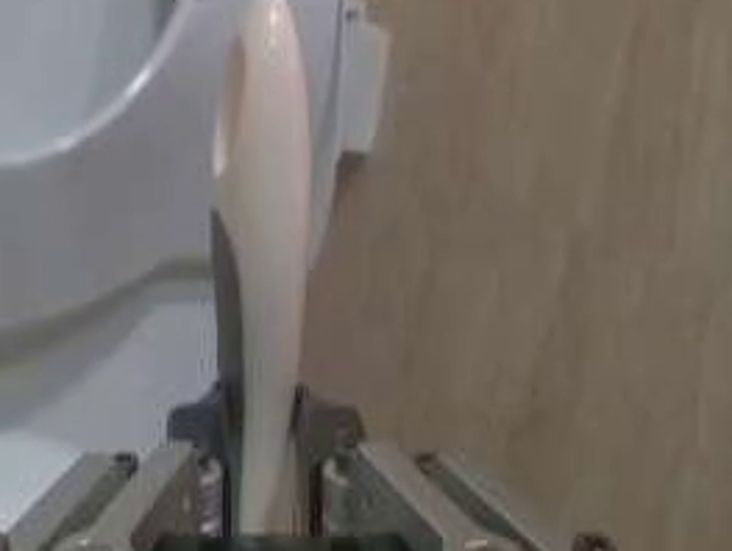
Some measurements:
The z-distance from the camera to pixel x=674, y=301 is 0.662m.
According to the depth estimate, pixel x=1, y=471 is 0.391m from the camera.
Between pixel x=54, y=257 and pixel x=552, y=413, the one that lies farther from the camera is pixel x=552, y=413.
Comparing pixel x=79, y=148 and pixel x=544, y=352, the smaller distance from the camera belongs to pixel x=79, y=148.
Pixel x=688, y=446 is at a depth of 0.655m.
